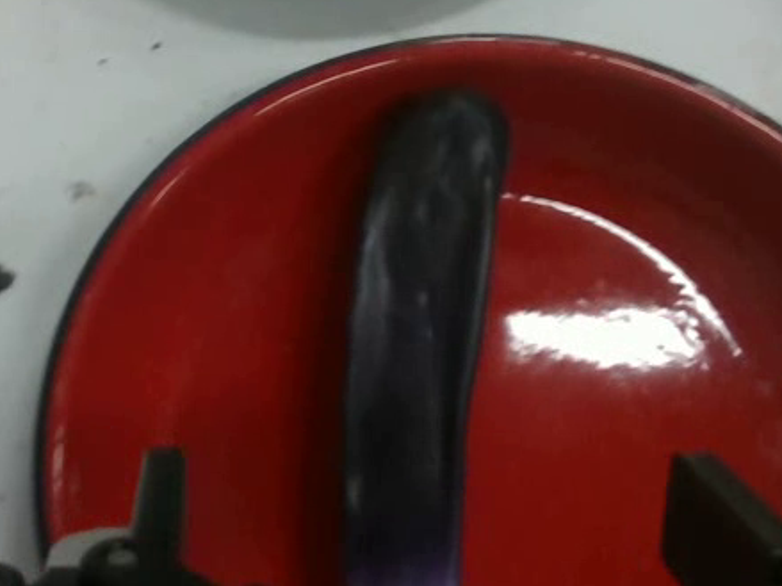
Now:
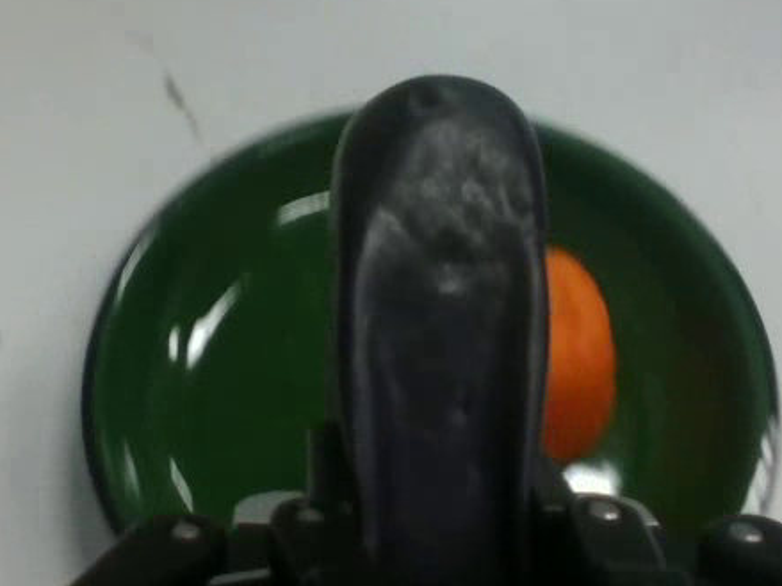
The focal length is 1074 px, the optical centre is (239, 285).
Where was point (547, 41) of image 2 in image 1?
out of view
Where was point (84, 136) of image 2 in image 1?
out of view
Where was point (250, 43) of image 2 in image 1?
out of view
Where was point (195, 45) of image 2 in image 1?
out of view
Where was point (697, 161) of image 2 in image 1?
out of view
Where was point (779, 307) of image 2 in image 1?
out of view
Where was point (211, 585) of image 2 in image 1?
on the gripper
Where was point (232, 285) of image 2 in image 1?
out of view
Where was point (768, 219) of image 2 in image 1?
out of view
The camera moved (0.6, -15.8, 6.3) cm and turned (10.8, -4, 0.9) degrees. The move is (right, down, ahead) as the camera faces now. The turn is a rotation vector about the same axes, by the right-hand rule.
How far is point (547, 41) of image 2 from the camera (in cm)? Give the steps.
In image 1: out of view, so can't triangulate
Depth by eye: about 46.9 cm
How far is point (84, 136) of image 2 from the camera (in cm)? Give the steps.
In image 1: out of view, so can't triangulate
Depth by eye: about 46.9 cm
